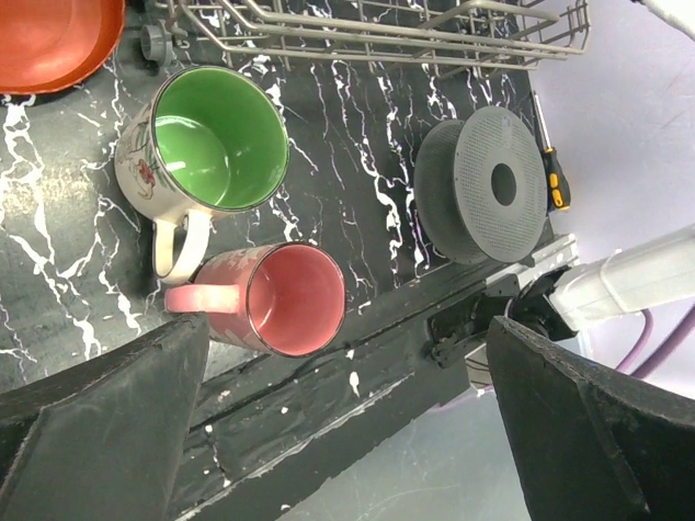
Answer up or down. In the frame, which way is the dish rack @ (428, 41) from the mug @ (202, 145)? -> up
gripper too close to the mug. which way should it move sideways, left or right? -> right
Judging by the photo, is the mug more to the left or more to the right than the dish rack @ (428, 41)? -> left
